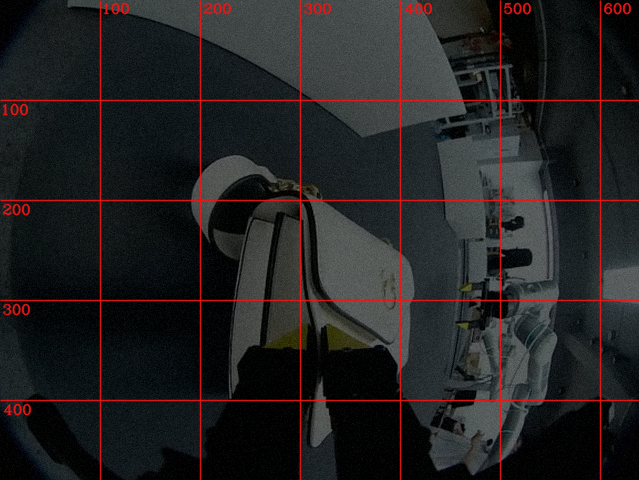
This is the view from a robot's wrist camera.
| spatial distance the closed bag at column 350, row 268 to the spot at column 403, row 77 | 18.0 centimeters |
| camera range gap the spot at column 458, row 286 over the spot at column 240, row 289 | 86.8 centimeters |
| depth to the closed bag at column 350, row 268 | 12.7 centimeters |
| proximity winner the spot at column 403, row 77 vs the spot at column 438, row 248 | the spot at column 403, row 77 |
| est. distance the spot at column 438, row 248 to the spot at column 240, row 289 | 62.2 centimeters |
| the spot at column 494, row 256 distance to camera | 366.9 centimeters |
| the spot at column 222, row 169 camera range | 11.5 centimeters |
